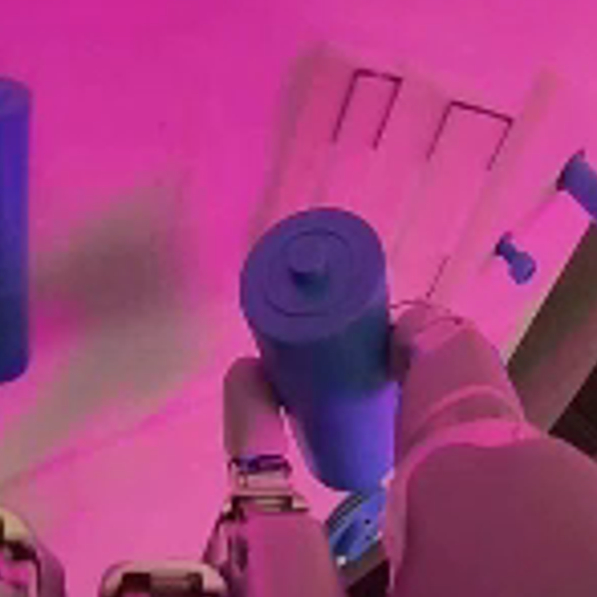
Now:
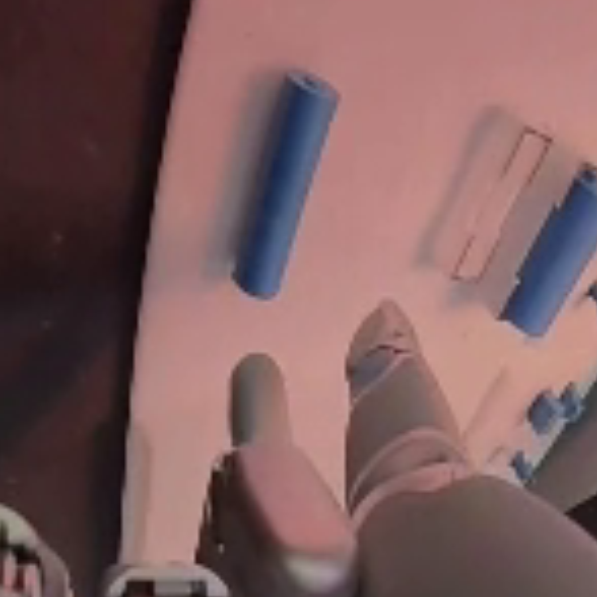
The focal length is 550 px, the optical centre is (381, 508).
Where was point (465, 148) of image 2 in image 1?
[279, 109]
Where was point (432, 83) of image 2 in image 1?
[207, 33]
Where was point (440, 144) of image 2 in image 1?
[239, 111]
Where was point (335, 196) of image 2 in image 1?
[93, 215]
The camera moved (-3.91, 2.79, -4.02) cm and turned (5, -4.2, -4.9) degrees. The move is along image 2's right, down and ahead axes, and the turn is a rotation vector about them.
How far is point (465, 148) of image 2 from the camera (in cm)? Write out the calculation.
In image 1: (279, 109)
Lens distortion: too large to triangulate
Depth: about 17.5 cm
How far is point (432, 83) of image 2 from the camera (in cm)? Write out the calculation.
In image 1: (207, 33)
Lens distortion: too large to triangulate
Depth: about 14.9 cm
